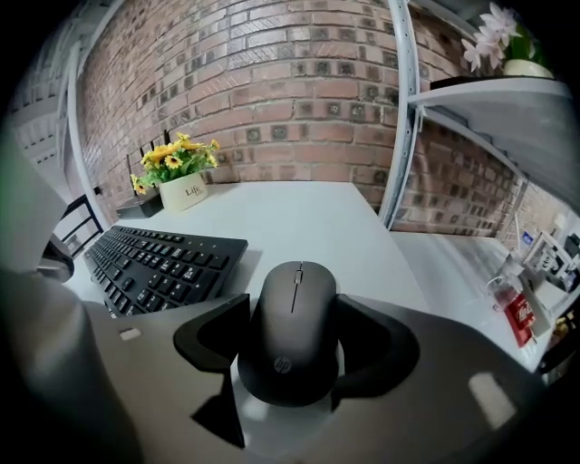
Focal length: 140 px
Could you check if the mouse @ 294,331 is closer to the camera than 4 cm?
no

How much distance separates the camera from point 305,293? A rough figure will do.
9 cm

What is the depth value of point 367,164? A rough figure will do.
35 cm

